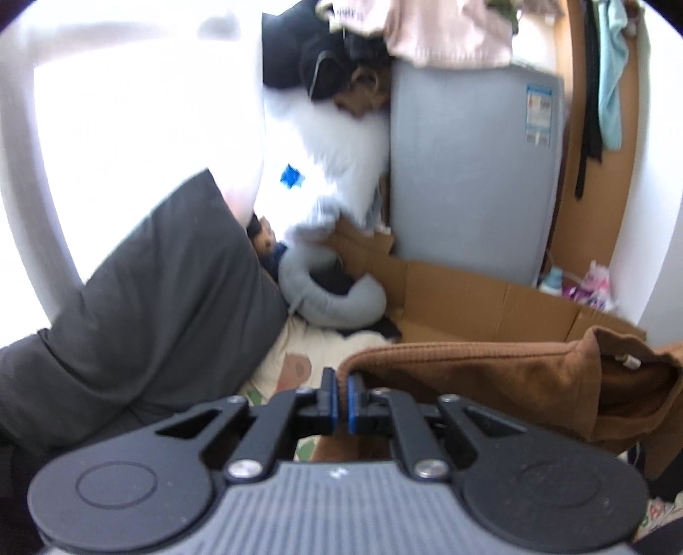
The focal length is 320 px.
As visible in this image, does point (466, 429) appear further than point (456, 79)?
No

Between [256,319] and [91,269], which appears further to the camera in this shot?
[256,319]

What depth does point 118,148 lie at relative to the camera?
401 millimetres

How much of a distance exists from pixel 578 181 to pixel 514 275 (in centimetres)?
39.0

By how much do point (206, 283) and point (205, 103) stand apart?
356 millimetres

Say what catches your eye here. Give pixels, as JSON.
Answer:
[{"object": "brown garment", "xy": [490, 375]}]

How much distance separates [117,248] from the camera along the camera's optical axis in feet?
1.439

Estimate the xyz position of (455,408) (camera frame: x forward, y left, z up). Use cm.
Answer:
(8.4, -3.4, -3.3)

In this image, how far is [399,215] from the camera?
83.0cm

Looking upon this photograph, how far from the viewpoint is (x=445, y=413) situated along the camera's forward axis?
0.084 meters

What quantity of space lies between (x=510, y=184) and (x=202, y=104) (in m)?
0.707

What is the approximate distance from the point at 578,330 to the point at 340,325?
659 millimetres

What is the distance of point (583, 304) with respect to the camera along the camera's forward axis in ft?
2.091

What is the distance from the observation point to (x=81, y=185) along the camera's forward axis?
371 millimetres

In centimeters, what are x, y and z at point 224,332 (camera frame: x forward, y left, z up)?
(62.4, 24.0, -7.4)

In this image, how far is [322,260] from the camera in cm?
87.8

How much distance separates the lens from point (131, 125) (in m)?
0.400
